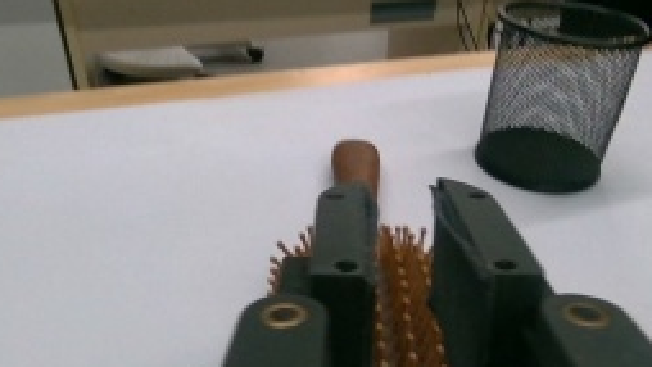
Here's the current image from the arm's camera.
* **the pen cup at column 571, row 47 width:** 7.6 cm.
